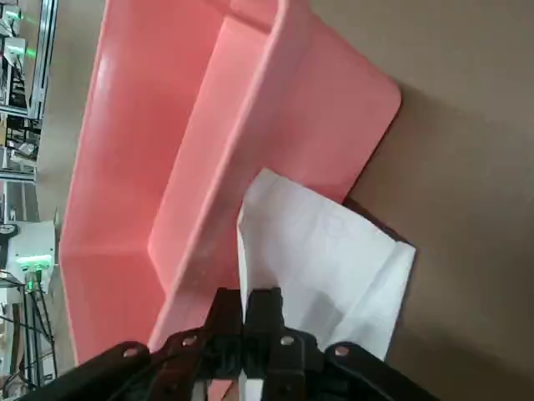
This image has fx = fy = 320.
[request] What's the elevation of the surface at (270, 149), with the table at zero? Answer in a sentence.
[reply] Its height is 3.2 inches.
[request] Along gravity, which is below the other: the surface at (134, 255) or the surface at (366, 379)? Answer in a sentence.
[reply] The surface at (134, 255) is lower.
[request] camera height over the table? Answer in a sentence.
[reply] The camera is at 6.6 inches.
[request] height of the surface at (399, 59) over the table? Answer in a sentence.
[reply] It's 0.0 inches up.
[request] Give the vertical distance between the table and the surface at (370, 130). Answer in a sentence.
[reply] Its height is 0.7 inches.
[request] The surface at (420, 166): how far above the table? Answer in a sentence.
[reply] Its height is 0.0 inches.
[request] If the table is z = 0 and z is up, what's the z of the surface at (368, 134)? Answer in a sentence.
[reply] It's 0.7 inches up.
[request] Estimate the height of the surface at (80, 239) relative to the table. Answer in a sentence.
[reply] Its height is 3.2 inches.
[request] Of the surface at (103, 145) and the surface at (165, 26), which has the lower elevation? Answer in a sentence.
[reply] The surface at (165, 26) is lower.
